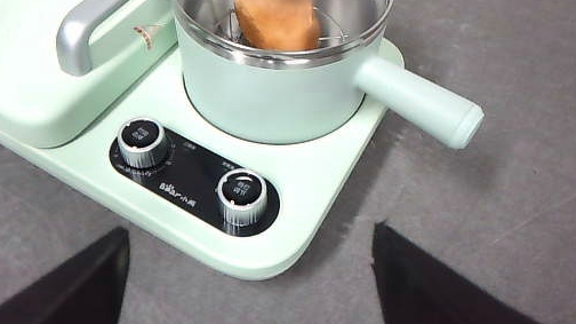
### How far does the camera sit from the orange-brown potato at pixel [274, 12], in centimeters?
35.1 cm.

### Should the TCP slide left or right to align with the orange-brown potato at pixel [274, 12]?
Right.

